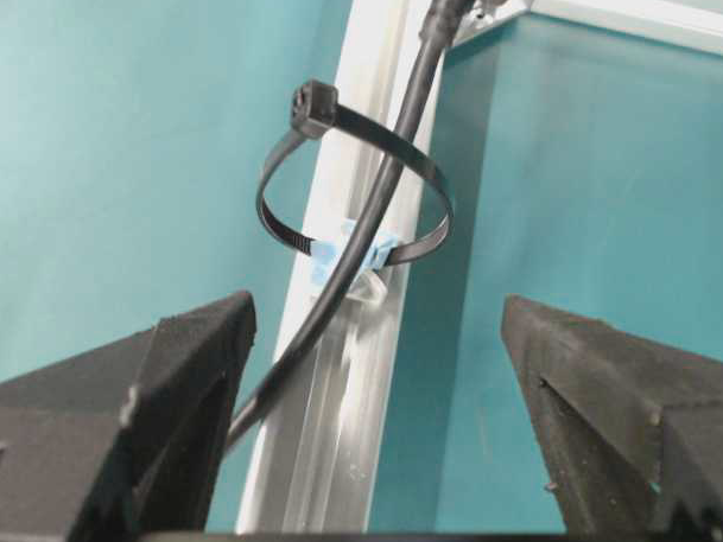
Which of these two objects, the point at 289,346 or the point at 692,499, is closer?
the point at 692,499

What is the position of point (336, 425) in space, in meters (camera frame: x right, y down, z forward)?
(-0.006, 0.039, 0.192)

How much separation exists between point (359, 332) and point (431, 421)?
0.115ft

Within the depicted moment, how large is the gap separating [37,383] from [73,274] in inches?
5.10

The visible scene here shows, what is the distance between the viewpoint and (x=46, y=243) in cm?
22.1

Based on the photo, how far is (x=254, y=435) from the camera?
20.3cm

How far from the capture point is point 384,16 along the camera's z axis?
24.8 cm

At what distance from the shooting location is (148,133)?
0.239 meters

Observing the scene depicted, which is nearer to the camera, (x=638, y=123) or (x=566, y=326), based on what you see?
(x=566, y=326)

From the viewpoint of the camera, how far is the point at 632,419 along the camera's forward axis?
0.099 meters

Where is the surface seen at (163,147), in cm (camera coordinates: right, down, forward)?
(-6.1, -3.8, 23.8)

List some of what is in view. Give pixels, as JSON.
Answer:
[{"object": "wire", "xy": [389, 191]}]

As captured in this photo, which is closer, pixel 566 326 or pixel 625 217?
pixel 566 326

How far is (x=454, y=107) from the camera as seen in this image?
256 millimetres

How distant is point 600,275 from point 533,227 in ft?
0.082

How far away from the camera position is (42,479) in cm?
7.7

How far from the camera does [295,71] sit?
0.254m

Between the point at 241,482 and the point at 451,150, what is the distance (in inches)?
4.80
